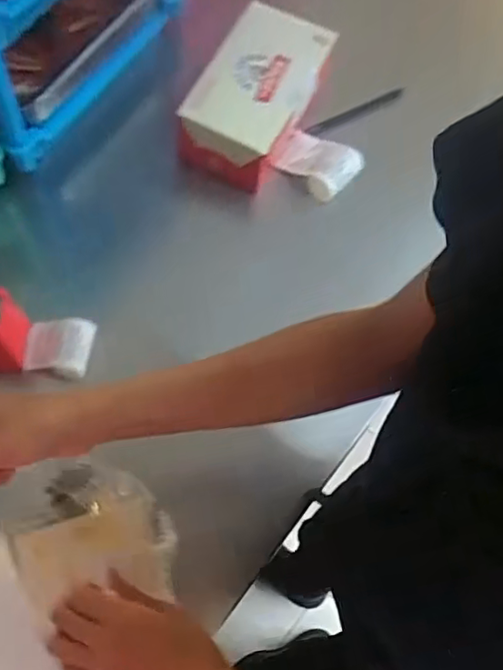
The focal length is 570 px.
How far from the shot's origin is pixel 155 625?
325 millimetres

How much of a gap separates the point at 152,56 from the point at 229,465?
0.493 meters

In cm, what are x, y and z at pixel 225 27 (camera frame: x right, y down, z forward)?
(-4.8, -37.2, 90.0)

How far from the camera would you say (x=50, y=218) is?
739mm

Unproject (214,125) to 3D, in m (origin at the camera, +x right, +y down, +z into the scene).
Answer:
(-0.050, -0.207, 0.716)

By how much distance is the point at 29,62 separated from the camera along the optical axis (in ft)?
2.397

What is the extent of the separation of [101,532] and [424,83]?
986mm

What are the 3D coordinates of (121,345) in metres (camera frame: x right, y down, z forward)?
(-0.189, 0.027, 0.818)

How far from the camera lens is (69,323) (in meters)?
0.608

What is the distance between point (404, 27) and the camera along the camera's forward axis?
1.037 m

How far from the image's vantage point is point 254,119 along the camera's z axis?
2.371 ft

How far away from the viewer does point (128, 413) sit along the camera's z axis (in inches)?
14.90

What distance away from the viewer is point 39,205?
28.93 inches

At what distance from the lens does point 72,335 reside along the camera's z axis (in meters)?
0.605
